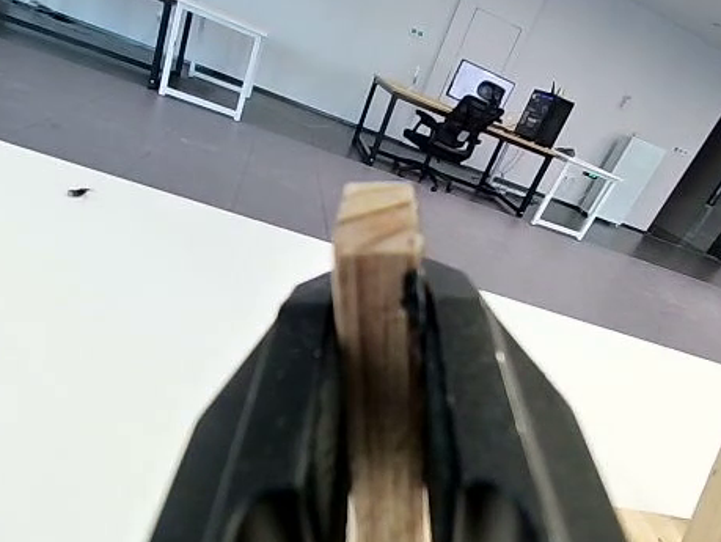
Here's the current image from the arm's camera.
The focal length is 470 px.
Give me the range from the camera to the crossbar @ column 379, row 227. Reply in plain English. Approximately 2.9 inches.
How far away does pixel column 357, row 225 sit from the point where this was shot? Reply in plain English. It's roughly 2.9 inches from the lens.
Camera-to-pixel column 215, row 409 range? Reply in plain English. Estimated at 2.5 inches.
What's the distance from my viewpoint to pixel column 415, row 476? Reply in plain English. About 3.2 inches.
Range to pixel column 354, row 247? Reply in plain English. Estimated at 2.7 inches.
